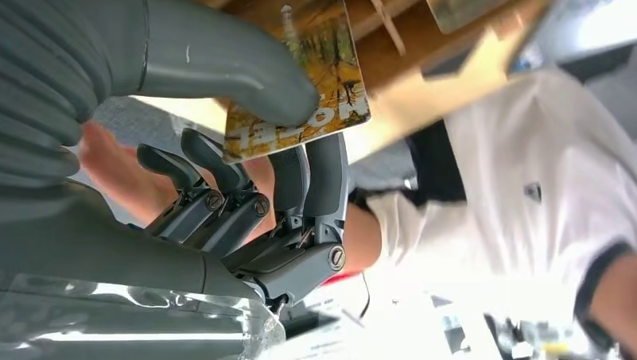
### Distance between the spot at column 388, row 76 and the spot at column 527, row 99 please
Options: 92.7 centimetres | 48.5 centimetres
48.5 centimetres

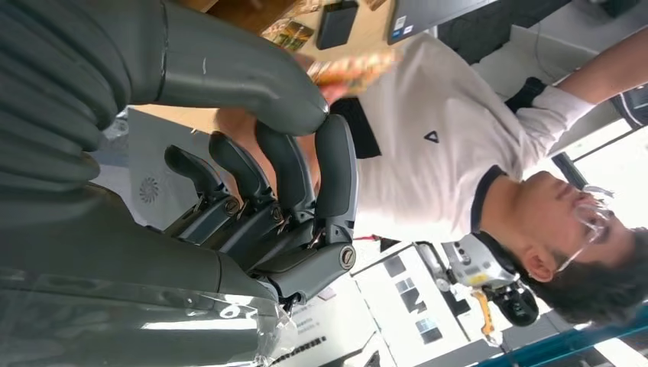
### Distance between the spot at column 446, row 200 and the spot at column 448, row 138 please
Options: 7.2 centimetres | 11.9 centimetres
11.9 centimetres

